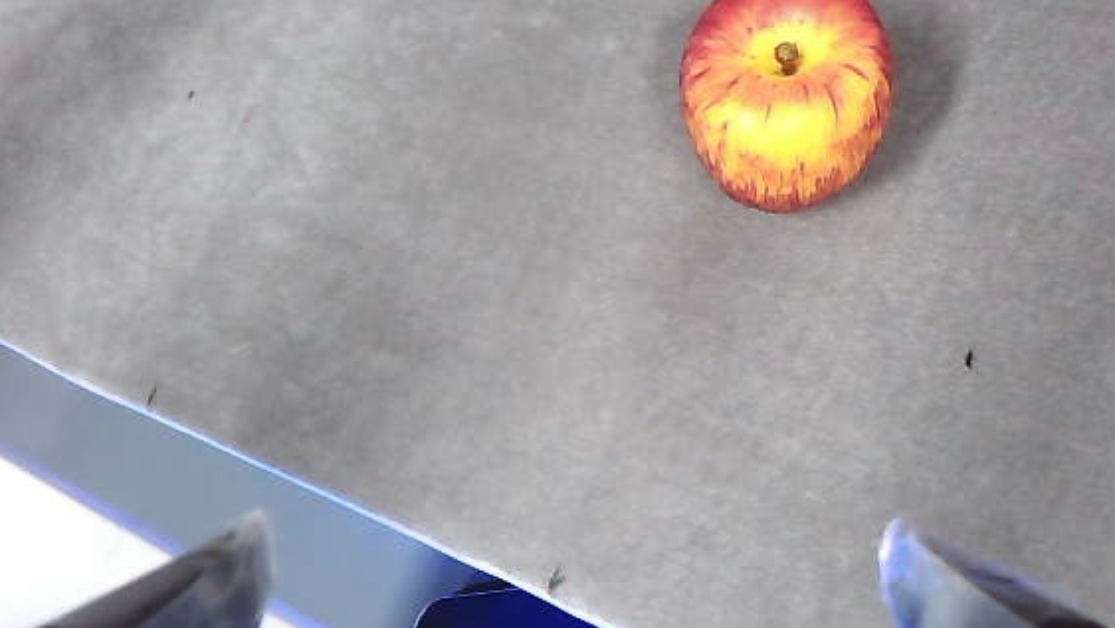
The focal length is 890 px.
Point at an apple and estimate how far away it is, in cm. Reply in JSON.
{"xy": [785, 92], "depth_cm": 27.6}
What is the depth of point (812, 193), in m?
0.303
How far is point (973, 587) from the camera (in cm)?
11.0
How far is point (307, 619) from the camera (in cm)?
37.4
